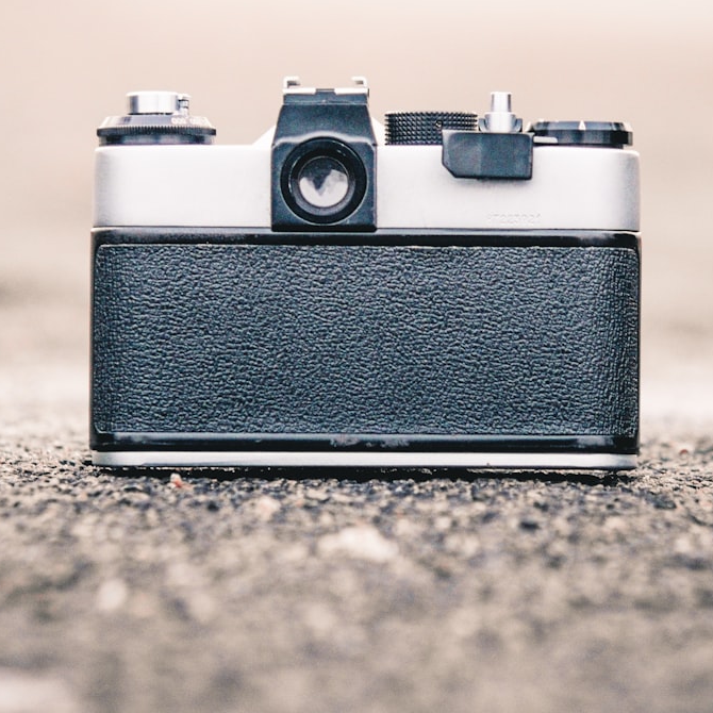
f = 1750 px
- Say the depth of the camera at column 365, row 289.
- approximately 440 millimetres
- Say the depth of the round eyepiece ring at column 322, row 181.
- approximately 438 millimetres
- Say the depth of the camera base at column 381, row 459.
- approximately 441 millimetres
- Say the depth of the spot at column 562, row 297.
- approximately 440 millimetres
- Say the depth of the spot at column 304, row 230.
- approximately 438 millimetres
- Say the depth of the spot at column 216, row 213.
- approximately 439 millimetres
